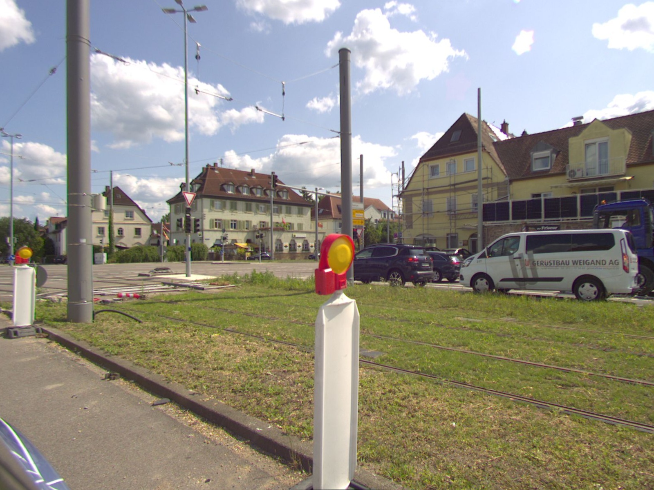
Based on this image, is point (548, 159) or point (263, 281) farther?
point (548, 159)

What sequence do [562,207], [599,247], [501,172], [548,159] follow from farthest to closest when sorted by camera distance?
[501,172] > [548,159] > [562,207] > [599,247]

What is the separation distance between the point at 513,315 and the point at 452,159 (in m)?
25.5

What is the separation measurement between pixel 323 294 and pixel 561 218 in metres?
20.8

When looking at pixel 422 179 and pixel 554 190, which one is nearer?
pixel 554 190

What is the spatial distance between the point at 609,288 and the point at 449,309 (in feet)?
14.1

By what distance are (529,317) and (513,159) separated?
24679 mm

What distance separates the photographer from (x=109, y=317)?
903 centimetres

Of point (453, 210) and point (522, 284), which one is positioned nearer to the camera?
point (522, 284)

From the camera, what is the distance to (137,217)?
76201mm

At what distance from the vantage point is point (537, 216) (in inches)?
907

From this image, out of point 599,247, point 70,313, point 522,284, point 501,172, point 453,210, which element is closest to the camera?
point 70,313

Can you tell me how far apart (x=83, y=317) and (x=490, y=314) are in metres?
8.71

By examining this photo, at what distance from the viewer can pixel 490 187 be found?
99.0ft

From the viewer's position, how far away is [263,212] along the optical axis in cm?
7336

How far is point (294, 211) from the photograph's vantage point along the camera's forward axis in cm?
7757

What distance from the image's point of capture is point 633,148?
949 inches

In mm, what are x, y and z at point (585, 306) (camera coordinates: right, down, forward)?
(5904, 1369, 9065)

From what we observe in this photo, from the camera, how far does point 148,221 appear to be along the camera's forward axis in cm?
7735

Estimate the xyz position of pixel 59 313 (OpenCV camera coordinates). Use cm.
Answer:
(-591, 148, 930)

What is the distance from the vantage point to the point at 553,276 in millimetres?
11191

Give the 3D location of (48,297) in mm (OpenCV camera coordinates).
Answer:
(-8842, 1639, 13401)

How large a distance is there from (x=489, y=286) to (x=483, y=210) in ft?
45.9
